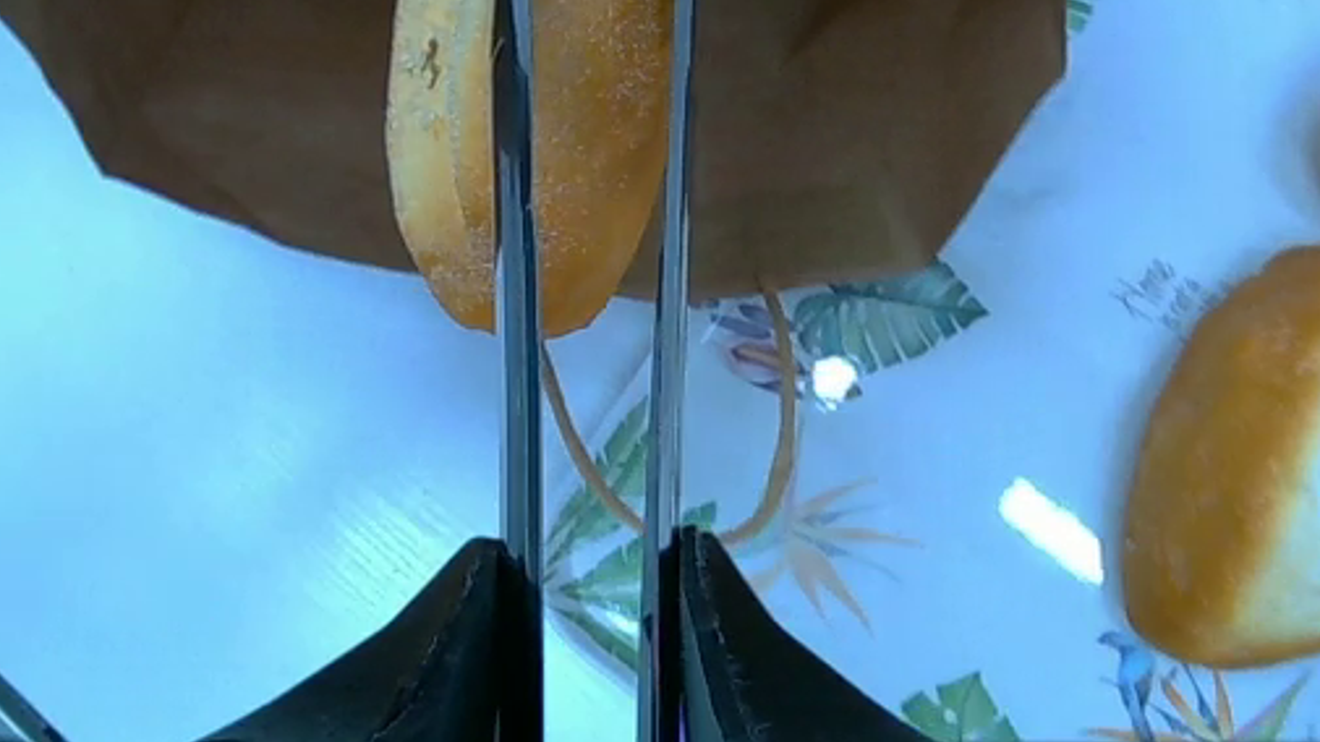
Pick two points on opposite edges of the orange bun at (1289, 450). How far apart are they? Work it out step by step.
Actual span: about 13.6 cm
Opposite edges: (1289, 249), (1289, 662)
Span in the image = 662 - 249 = 413 px
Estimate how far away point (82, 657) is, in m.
0.443
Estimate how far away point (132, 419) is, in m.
0.449
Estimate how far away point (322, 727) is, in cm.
8.1
